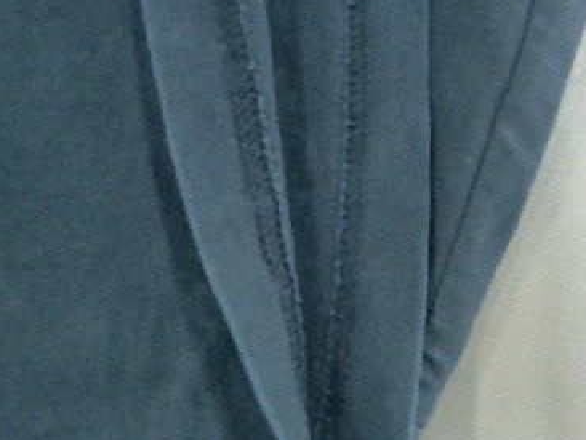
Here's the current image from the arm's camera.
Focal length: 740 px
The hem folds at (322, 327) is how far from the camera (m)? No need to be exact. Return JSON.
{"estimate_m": 0.17}

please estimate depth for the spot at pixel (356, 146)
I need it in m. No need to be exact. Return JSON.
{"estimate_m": 0.17}

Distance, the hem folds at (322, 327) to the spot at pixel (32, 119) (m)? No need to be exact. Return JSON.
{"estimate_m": 0.08}

